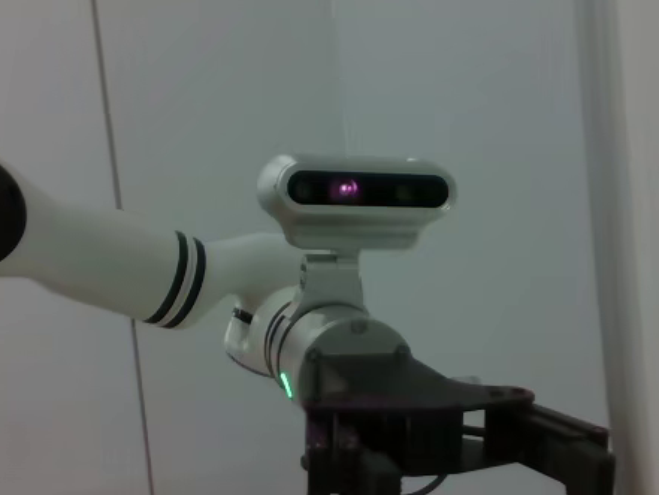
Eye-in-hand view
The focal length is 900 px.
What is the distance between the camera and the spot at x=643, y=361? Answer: I'd say 1.38 m.
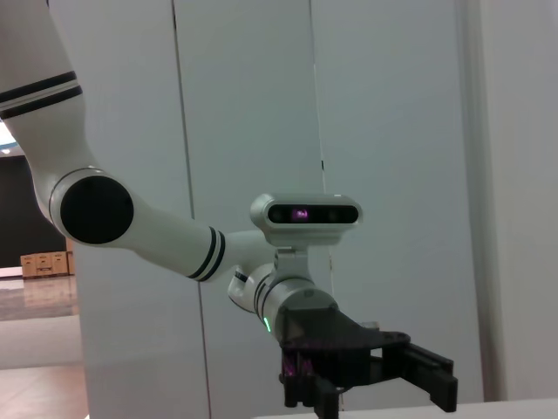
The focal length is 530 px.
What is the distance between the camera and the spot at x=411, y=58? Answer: I'd say 1.43 m.
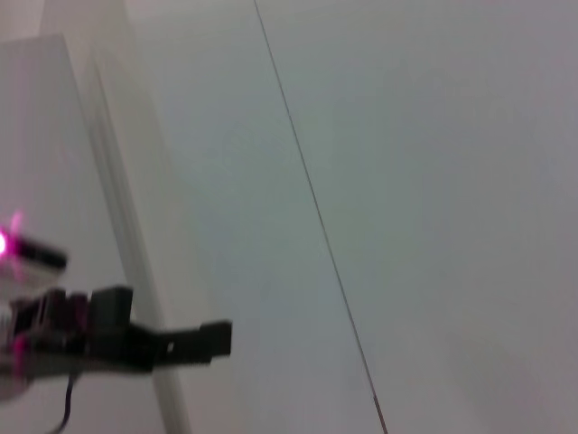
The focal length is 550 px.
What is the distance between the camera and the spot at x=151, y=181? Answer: I'd say 1.17 m.
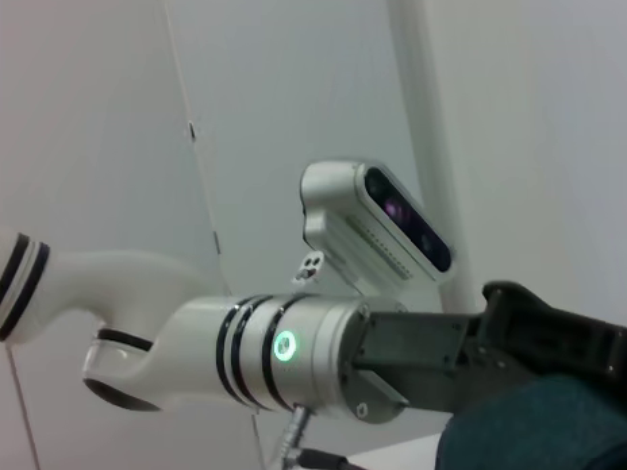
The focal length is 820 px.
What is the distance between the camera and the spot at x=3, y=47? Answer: I'd say 1.50 m.
